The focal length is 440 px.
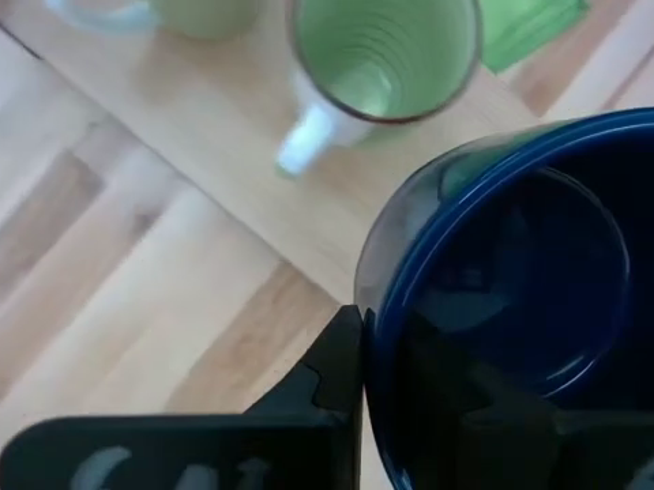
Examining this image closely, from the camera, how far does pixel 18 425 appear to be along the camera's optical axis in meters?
0.316

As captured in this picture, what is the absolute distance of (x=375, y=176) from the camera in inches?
12.06

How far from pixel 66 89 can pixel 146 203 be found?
9.8 centimetres

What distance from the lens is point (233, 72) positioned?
0.290 metres

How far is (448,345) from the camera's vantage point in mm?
81

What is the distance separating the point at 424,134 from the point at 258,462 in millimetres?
300

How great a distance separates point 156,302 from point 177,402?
7.7 cm

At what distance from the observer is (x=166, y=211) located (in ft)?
1.078

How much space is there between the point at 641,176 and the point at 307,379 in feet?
0.375

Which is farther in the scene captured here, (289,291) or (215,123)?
(289,291)

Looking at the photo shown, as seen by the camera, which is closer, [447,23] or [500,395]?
[500,395]

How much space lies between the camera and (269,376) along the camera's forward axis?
341 mm

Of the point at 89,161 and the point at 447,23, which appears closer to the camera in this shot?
the point at 447,23

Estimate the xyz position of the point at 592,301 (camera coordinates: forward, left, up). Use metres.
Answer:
(0.147, -0.090, -0.019)

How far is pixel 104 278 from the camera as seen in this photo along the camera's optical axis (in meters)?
0.323

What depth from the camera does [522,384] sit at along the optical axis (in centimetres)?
14.7

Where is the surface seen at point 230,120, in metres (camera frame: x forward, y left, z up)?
(0.290, 0.063, 0.082)
